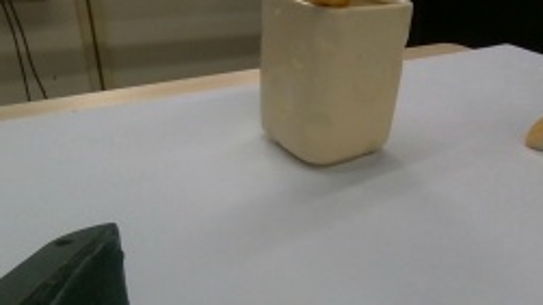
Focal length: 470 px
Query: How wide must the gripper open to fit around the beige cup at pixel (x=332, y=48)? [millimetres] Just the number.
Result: 95
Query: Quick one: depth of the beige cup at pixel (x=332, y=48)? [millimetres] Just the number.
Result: 283
